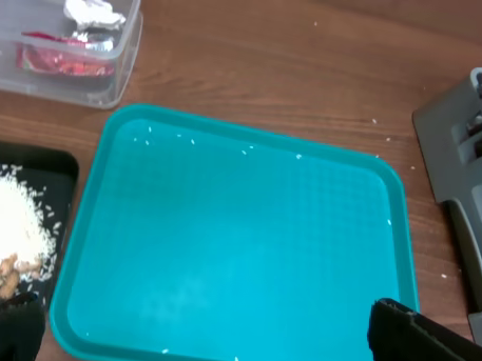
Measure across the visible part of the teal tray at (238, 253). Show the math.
Physical size ≈ 41.0 cm
Opposite edges: (75, 223), (416, 301)
Apparent size = sqrt((416 - 75)^2 + (301 - 223)^2) = 350 px
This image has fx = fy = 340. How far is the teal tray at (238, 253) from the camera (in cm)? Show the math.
Depth = focal length * physical size / apparent size = 340 * 41.0 / 350 = 39.8 cm
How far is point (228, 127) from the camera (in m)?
0.458
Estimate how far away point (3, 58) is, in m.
0.391
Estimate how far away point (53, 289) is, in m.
0.348
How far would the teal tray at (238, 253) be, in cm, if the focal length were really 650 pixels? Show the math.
Depth = focal length * physical size / apparent size = 650 * 41.0 / 350 = 76.1 cm
